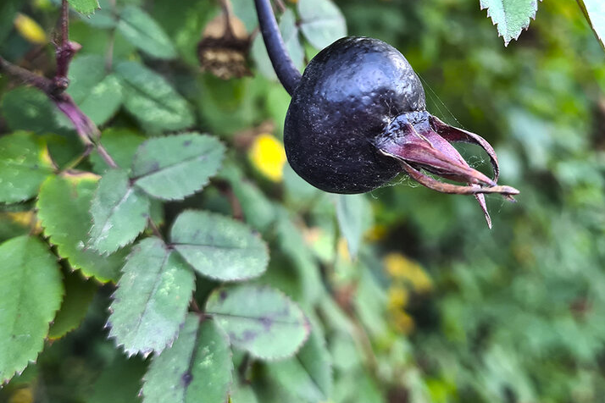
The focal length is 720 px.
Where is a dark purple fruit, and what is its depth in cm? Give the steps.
Position in the image: (375, 125)
Edge pixels: (296, 88), (515, 192)
Size in the image = sqrt((515 - 296)**2 + (192 - 88)**2) = 242 px
Real size ~ 2.2 cm
Distance = focal length * real size / size in the image = 720 * 2.2 / 242 = 6.5 cm
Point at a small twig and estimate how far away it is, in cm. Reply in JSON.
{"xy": [269, 24], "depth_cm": 7.3}
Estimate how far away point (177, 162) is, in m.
0.081
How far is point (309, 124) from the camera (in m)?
0.063
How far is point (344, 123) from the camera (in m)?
0.063
